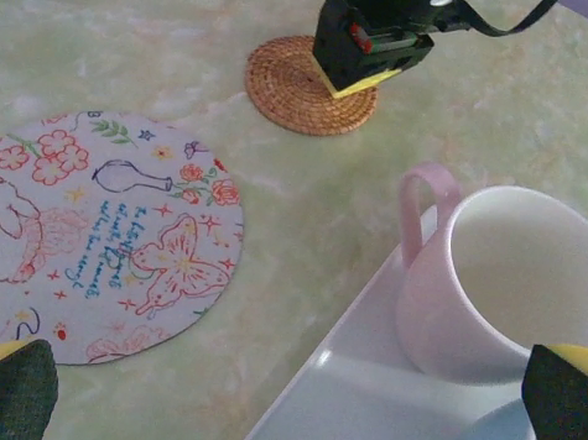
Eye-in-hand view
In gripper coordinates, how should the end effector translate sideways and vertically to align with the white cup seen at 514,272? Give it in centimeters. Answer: Right by 11.9 cm and down by 9.3 cm.
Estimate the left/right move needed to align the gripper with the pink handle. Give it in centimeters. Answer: Right by 7.4 cm.
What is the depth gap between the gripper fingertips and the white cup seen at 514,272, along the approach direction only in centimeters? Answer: Approximately 13.5 cm.
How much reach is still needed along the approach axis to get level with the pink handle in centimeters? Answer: Approximately 14.2 cm.
